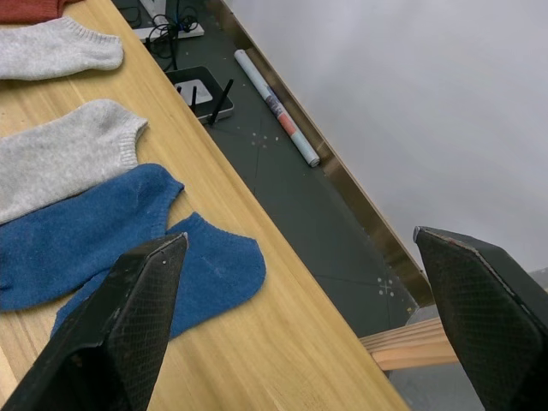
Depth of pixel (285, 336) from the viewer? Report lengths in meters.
0.290 m.
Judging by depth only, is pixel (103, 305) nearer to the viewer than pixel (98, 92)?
Yes.
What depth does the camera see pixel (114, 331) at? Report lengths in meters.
0.059 m.
